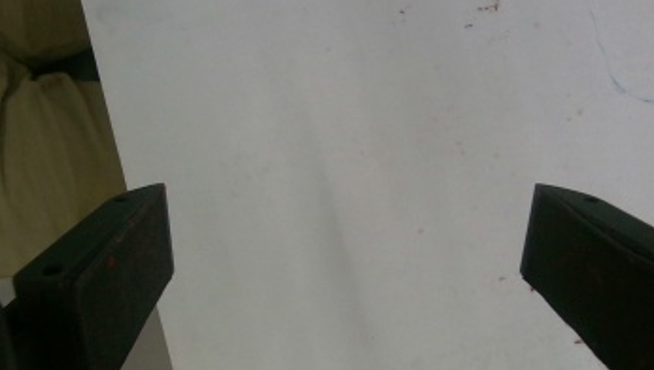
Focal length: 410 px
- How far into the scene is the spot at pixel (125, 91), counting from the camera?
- 0.24 meters
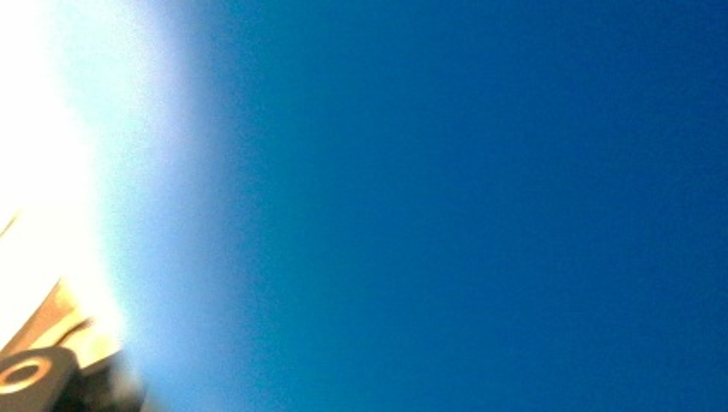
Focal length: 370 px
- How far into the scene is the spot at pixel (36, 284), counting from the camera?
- 0.27 meters
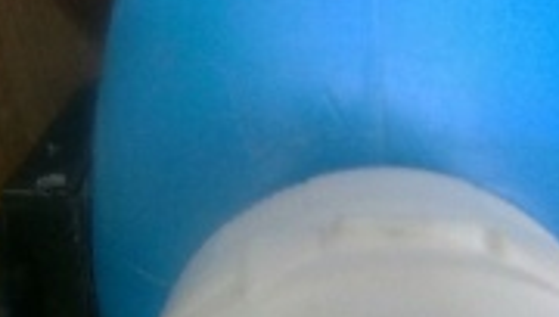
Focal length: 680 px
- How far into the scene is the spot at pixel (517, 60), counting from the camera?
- 0.07 meters
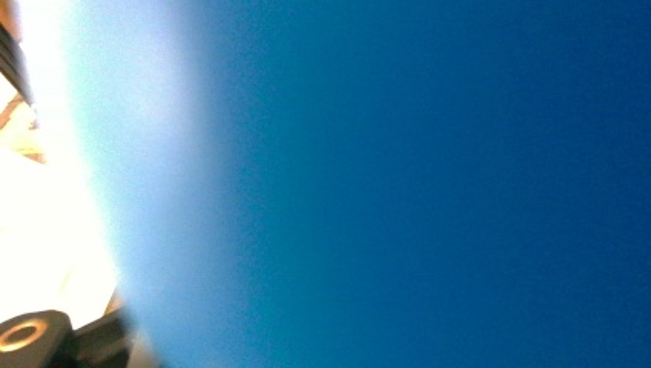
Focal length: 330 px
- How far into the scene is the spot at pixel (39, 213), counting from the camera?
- 0.34 meters
